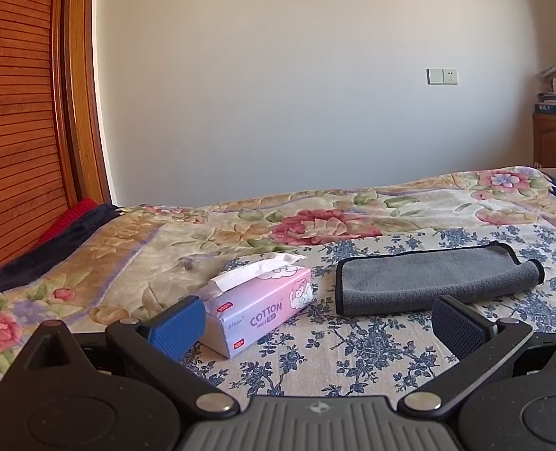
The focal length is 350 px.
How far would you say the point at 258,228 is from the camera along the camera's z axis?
0.861 metres

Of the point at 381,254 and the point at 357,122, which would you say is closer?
the point at 381,254

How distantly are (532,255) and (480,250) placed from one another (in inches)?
3.73

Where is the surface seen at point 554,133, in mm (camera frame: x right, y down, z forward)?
(1365, -462, 1316)

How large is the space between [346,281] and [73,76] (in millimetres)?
1730

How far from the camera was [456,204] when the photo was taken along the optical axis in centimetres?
81.3

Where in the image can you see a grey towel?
(431, 280)

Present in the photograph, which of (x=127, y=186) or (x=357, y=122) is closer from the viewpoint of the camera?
(x=357, y=122)

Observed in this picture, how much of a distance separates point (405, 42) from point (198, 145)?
115.9 cm

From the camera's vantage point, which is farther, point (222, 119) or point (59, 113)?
point (222, 119)

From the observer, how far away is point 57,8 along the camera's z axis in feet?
2.299

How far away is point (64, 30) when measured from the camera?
0.743 meters

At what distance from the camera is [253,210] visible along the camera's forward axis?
985 millimetres

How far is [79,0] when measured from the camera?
4.565 ft

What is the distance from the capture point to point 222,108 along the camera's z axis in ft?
5.478

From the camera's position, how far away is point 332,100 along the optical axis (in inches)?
63.23

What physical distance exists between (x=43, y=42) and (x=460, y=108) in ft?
5.830

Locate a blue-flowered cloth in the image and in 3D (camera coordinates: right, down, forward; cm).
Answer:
(365,344), at (9.1, 12.7, 35.2)

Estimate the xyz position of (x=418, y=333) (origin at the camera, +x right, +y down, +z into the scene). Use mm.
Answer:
(150, 119, 350)

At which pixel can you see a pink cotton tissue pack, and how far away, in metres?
(261, 311), 0.383 metres
